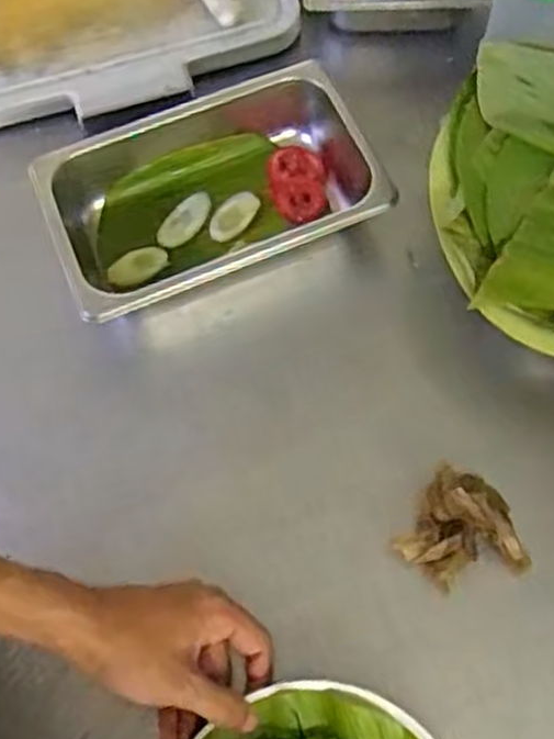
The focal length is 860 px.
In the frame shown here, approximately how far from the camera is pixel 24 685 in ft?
1.950

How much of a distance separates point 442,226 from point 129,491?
294mm

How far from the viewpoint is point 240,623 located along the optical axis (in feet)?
1.882

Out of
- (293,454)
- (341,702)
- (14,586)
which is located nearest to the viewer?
(14,586)

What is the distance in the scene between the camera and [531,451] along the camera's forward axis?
25.19 inches

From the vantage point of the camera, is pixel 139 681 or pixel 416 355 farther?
pixel 416 355

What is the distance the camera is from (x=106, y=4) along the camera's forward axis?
76.7 cm

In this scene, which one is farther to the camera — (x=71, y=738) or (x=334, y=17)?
(x=334, y=17)

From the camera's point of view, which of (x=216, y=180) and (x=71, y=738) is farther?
(x=216, y=180)

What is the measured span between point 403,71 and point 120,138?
0.296 m

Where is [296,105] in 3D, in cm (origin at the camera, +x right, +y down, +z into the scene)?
(1.7, -22.6, 71.8)

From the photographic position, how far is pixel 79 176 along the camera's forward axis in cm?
68.8

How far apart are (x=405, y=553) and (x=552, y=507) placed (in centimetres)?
11.2

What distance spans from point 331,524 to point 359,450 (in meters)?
0.061

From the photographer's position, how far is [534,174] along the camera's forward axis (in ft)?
1.995

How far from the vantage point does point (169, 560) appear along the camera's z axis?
0.617 meters

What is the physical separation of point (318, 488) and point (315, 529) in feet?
0.103

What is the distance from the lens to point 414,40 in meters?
0.780

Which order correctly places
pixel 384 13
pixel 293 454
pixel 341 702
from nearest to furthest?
1. pixel 341 702
2. pixel 293 454
3. pixel 384 13

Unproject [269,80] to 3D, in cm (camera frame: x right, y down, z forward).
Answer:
(-0.6, -24.2, 70.0)

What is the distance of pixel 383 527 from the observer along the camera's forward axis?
63.0 centimetres

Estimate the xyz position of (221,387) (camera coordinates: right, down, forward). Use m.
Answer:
(-0.044, 0.012, 0.686)

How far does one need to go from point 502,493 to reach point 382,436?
0.096 meters
